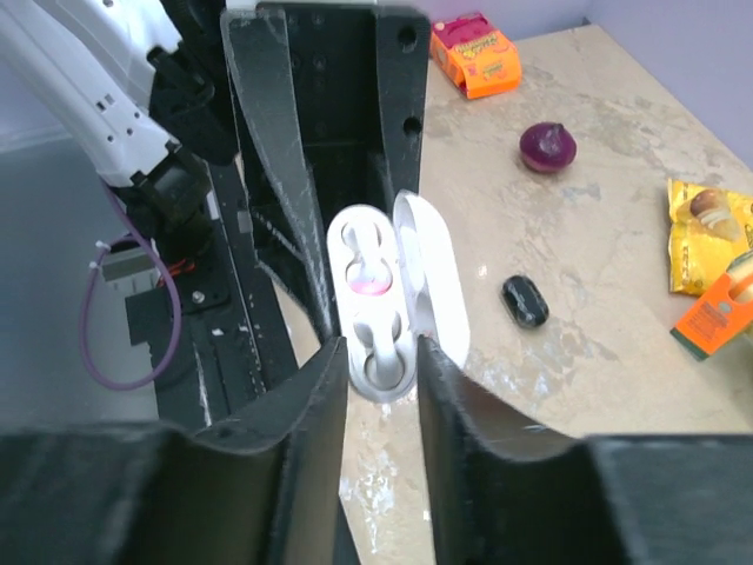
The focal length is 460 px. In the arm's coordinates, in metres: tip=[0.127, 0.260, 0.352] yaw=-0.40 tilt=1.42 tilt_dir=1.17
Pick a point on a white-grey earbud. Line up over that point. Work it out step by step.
White-grey earbud: pixel (382, 364)
Going straight down, the gripper lands at: (381, 345)
Error right in the picture ≈ 0.000 m
Error up in the picture ≈ -0.006 m
Picture right, in the arm's axes = (cos(yaw), sin(yaw)) = (cos(-0.40), sin(-0.40)) = (0.921, -0.389)
Picture up, in the arm's axes = (-sin(yaw), cos(yaw)) = (0.389, 0.921)
Move = error right × picture right + error up × picture up = 0.000 × (0.921, -0.389) + (-0.006) × (0.389, 0.921) = (-0.002, -0.006) m
New position = tip + move = (0.127, 0.260) + (-0.002, -0.006) = (0.125, 0.254) m
Distance to move = √((-0.002)² + (-0.006)²) = 0.006 m
Lined up before the move (within 0.02 m)? 0.006 < 0.02, so yes
